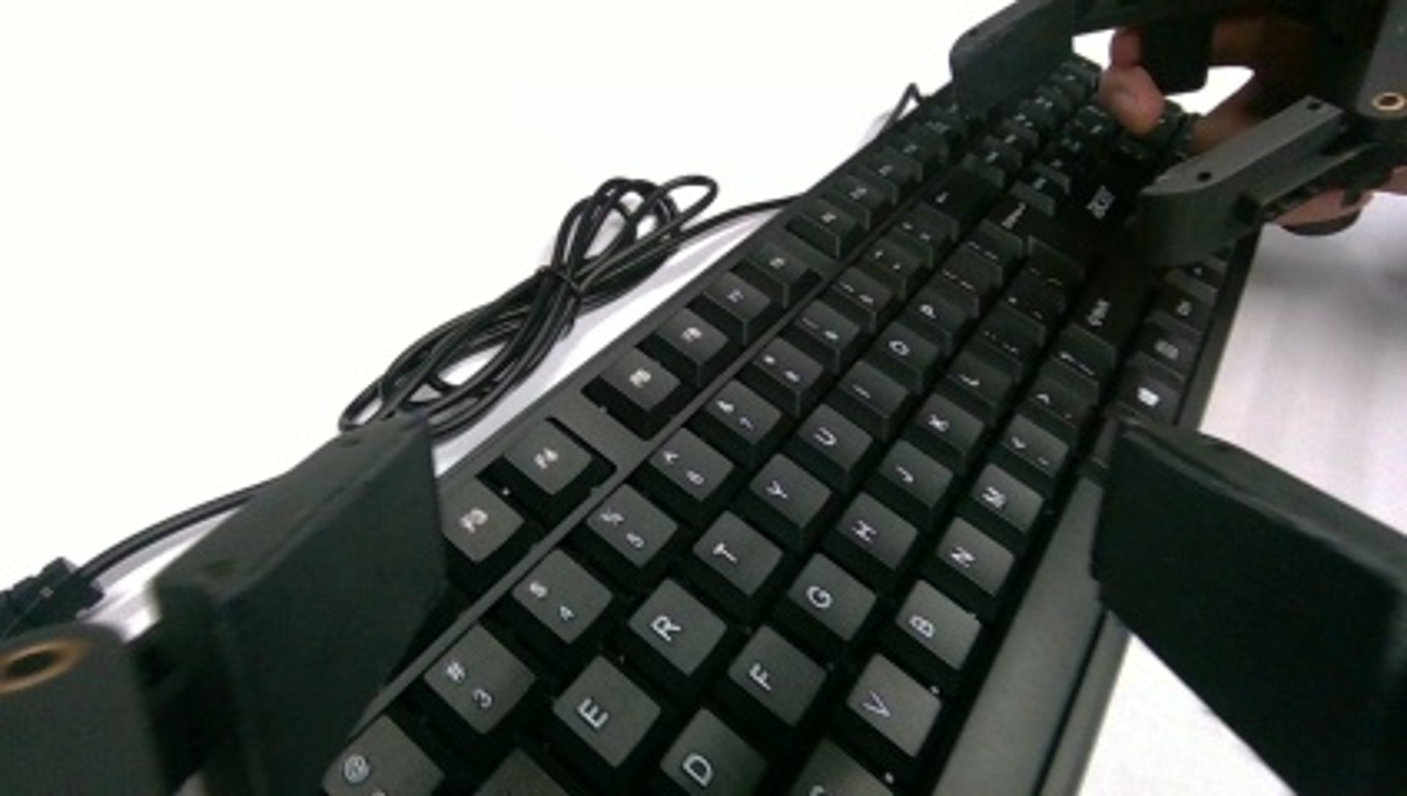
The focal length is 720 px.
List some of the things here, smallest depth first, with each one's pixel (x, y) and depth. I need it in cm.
- black keyboard: [824, 519], 15.1 cm
- coiled black cable: [612, 240], 22.0 cm

